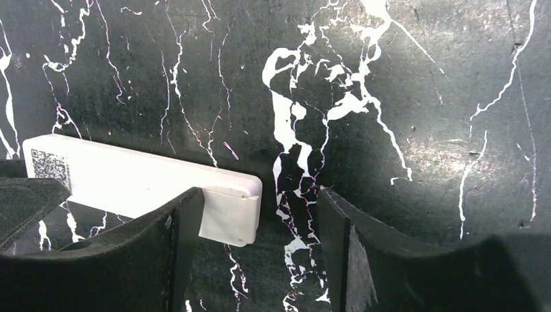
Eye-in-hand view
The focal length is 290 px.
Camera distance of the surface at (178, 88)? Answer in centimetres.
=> Looks like 16.2 cm.
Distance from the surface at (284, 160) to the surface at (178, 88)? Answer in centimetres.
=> The distance is about 7.1 cm.
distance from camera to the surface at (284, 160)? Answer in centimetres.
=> 15.7 cm or so.
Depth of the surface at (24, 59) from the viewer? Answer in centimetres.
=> It's about 18.4 cm away.
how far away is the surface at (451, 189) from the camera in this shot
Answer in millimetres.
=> Estimated at 139 mm.
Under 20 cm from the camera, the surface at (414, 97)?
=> Yes.
